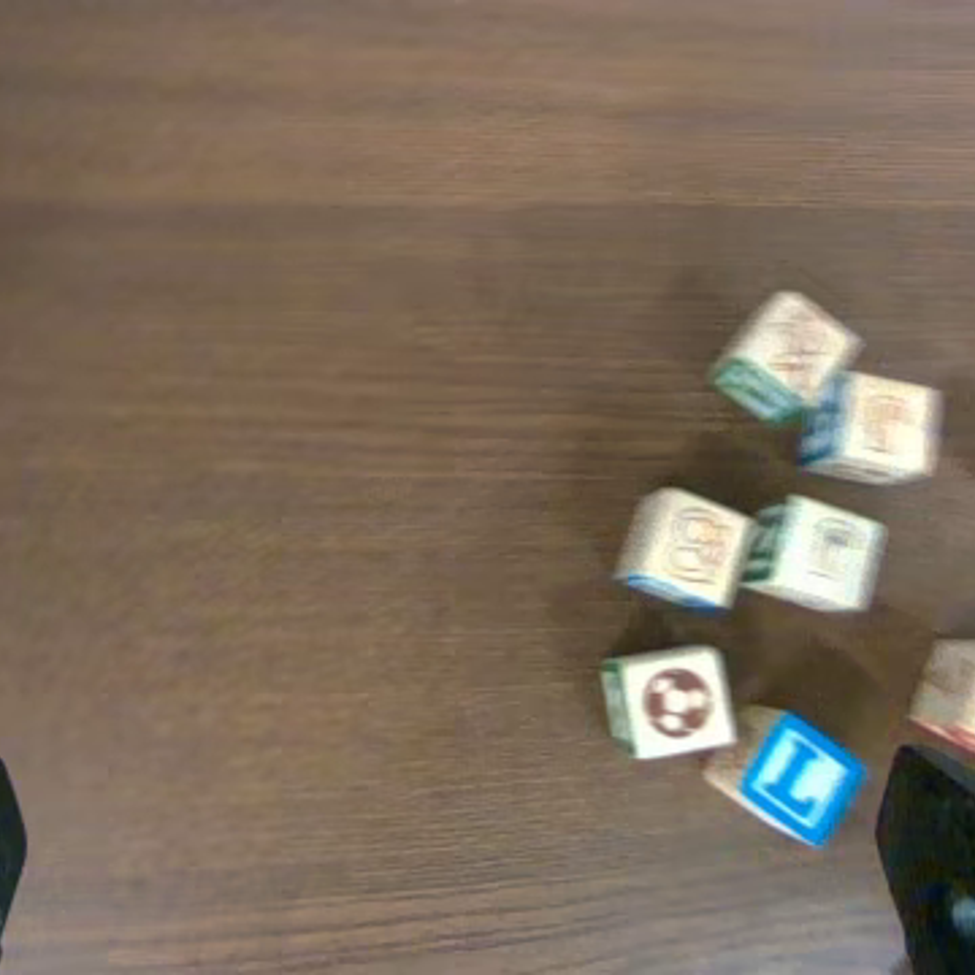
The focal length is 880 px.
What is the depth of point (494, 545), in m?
0.309
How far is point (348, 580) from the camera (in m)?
0.303
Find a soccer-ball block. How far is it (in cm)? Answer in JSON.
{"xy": [667, 700], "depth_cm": 27.3}
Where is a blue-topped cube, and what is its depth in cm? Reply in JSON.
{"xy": [789, 773], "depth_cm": 27.1}
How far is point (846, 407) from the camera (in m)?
0.293
